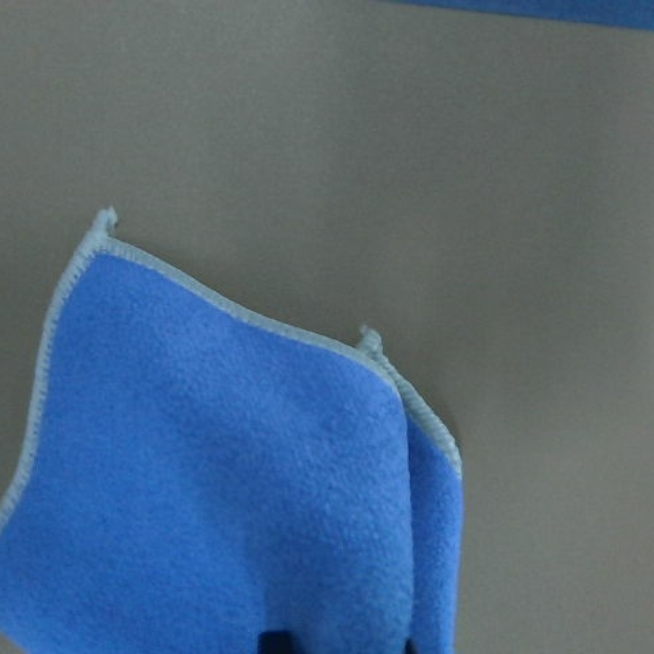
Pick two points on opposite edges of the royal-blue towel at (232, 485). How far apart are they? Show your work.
Actual span ≈ 13.9 cm
Opposite edges: (29, 418), (460, 562)
Span in pixels = √((460 - 29)² + (562 - 418)²) = 454 px
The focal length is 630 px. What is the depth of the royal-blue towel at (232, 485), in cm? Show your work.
Depth = focal length · actual span / span in pixels = 630 · 13.9 / 454 = 19.3 cm
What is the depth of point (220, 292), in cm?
19.9
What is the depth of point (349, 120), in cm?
19.3
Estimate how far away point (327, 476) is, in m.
0.166
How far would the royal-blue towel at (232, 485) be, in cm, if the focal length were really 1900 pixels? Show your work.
Depth = focal length · actual span / span in pixels = 1900 · 13.9 / 454 = 58.2 cm
